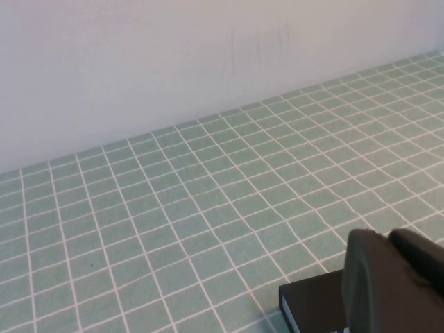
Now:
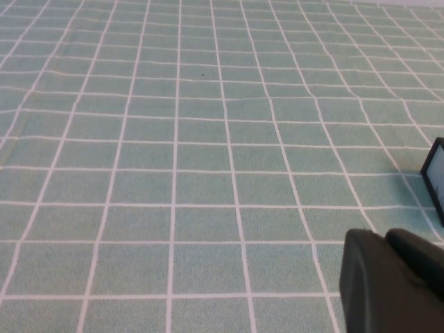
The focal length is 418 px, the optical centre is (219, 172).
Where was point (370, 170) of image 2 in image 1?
[243, 322]
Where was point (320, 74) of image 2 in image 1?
[188, 223]
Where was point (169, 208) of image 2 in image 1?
out of view
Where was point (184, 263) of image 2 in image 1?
out of view
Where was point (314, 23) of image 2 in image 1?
[172, 159]
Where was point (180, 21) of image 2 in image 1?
[57, 203]
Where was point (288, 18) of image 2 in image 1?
[150, 161]
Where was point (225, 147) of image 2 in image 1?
out of view
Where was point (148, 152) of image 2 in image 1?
out of view
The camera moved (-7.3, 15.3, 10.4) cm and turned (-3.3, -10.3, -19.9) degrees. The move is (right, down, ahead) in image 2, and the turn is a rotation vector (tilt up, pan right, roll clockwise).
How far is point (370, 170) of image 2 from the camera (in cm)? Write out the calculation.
In image 1: (243, 322)
Lens distortion: small
Corrected for the turn = (243, 322) rotated by (3.3, 10.3, 19.9) degrees = (268, 310)
Parallax in y = 310 − 170 = 140 px
Pixels from centre = 310 − 172 = 138 px
Depth = (focal length × move down − pixels from centre × move ahead) ÷ parallax = (418 × 15.3 − 138 × 10.4) ÷ 140 = (6395.4 − 1435.2) ÷ 140 = 4960.2 ÷ 140 = 35.4 cm
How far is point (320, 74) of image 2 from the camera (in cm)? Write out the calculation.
In image 1: (188, 223)
Lens distortion: small
Corrected for the turn = (188, 223) rotated by (3.3, 10.3, 19.9) degrees = (251, 199)
Parallax in y = 199 − 74 = 125 px
Pixels from centre = 199 − 172 = 27 px
Depth = (focal length × move down − pixels from centre × move ahead) ÷ parallax = (418 × 15.3 − 27 × 10.4) ÷ 125 = (6395.4 − 280.8) ÷ 125 = 6114.6 ÷ 125 = 48.9 cm
